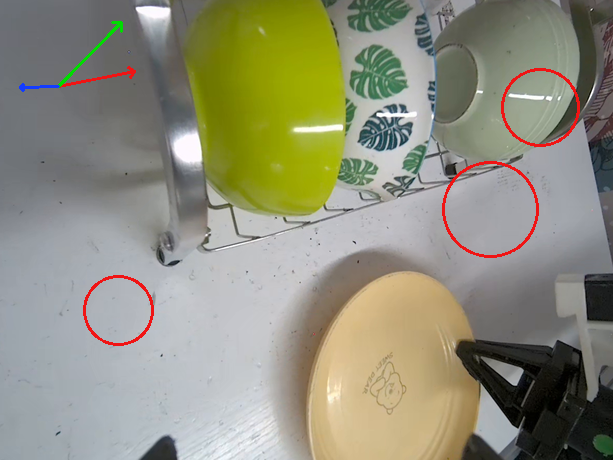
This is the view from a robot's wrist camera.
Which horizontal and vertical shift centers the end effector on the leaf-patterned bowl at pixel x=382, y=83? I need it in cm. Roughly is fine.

Right: 3 centimeters and up: 8 centimeters

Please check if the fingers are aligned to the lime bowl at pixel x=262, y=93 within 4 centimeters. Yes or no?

No

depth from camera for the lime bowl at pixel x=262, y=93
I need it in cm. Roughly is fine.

14 centimeters

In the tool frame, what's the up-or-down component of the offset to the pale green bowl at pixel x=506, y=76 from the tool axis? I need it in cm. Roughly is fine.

Up: 8 centimeters

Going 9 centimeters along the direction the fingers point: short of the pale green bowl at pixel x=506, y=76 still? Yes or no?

Yes

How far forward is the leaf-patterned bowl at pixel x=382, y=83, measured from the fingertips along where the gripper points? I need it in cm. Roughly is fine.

12 centimeters

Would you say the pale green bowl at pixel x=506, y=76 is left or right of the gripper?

Right

